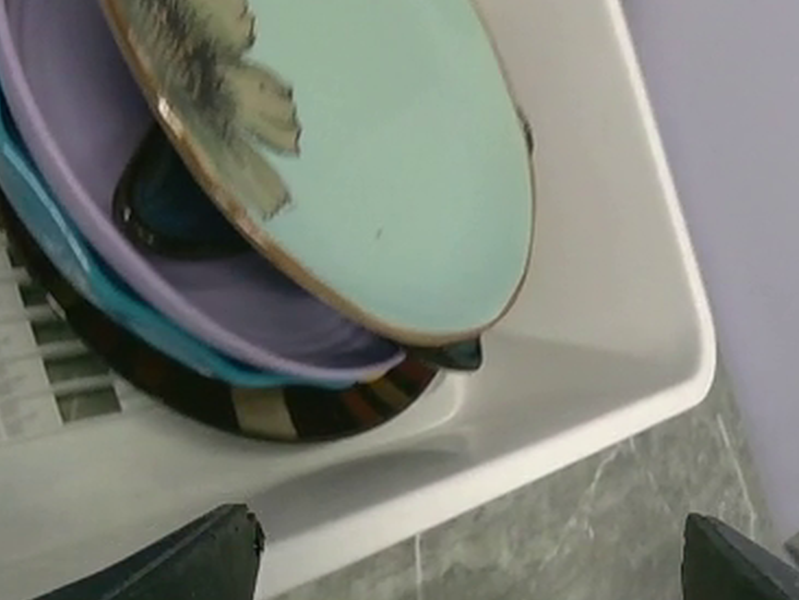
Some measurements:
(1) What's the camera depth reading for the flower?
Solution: 0.24 metres
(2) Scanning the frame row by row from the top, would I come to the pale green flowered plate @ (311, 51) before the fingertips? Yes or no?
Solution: yes
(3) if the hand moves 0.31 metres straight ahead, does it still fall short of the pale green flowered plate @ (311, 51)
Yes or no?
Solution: no
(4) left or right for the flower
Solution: left
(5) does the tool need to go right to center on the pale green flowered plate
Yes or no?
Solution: no
